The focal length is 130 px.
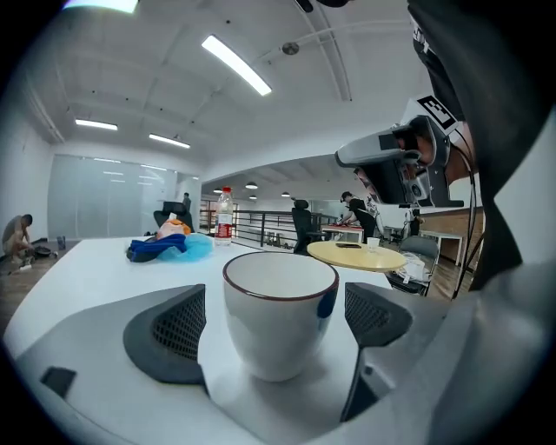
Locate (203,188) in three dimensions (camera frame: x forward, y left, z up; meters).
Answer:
(4.878, 3.111, 1.382)

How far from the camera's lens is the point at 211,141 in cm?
423.3

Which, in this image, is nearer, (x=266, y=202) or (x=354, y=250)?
(x=354, y=250)

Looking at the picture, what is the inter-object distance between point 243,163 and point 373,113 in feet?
11.306

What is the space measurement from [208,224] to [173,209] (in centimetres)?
373.7

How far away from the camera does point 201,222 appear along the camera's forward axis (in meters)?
4.917

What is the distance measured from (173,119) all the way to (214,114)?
4.612ft

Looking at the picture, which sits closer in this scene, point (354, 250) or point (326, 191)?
point (354, 250)

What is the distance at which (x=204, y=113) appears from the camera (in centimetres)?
282.8

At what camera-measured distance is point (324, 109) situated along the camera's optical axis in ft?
7.494

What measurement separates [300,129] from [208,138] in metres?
3.543

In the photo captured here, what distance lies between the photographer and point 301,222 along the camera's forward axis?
1725 mm

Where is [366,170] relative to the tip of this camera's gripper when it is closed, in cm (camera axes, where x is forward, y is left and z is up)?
(4.1, -10.9, 12.2)

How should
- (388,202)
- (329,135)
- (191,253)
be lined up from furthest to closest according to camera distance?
1. (329,135)
2. (191,253)
3. (388,202)

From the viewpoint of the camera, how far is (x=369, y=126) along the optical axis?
1.877m

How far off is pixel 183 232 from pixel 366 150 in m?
0.517

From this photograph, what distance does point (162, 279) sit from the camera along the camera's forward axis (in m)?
0.194

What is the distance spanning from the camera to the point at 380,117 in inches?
68.54

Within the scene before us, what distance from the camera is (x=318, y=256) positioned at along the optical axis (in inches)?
24.39

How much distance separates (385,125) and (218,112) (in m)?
4.100

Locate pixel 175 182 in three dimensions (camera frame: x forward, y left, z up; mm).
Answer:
(3936, 3799, 1446)

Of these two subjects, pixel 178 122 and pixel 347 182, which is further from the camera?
pixel 347 182

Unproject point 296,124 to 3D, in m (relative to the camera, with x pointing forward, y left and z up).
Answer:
(2.666, -0.408, 2.289)

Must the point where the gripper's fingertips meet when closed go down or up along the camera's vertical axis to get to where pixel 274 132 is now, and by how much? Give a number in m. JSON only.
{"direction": "up", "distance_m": 2.342}

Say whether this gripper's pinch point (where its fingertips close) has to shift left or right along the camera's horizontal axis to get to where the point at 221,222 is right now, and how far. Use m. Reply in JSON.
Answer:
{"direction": "left", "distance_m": 0.219}

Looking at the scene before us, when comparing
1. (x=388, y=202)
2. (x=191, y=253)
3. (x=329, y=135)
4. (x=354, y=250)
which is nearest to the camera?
(x=388, y=202)

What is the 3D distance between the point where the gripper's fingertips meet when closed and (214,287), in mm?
174
